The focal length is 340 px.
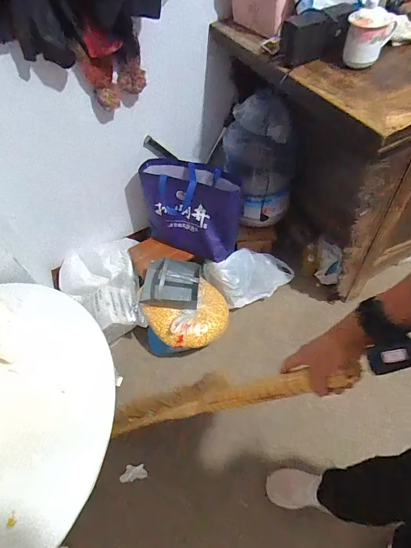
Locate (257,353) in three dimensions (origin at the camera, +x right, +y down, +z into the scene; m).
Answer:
(0.195, 0.294, 1.250)

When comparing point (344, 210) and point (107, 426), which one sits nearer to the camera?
point (107, 426)

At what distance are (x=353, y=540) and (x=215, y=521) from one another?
0.387 meters

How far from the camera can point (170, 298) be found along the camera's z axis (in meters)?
1.103

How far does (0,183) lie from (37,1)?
53.7 centimetres

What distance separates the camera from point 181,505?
1.016 meters

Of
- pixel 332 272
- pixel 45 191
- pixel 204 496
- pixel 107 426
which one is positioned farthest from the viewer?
pixel 332 272

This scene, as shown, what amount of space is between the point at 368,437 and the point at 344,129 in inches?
36.91

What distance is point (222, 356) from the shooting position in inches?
48.83

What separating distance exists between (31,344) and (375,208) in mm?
1004

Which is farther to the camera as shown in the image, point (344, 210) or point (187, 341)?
point (344, 210)

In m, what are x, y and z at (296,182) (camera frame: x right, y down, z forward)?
(0.316, -0.317, 1.159)

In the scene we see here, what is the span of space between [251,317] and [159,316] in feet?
1.233

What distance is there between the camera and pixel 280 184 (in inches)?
45.68

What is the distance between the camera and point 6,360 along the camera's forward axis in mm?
895

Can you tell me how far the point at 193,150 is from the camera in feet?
4.032

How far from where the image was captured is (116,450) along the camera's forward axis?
3.465 feet

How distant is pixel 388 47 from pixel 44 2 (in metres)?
0.782

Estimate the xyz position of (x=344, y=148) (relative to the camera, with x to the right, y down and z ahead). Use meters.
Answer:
(0.443, -0.398, 1.060)

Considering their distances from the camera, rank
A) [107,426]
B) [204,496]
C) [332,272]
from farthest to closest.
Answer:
[332,272]
[204,496]
[107,426]

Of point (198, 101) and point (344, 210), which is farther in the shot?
point (344, 210)

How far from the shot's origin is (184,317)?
1.117 meters

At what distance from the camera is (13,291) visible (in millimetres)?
1023
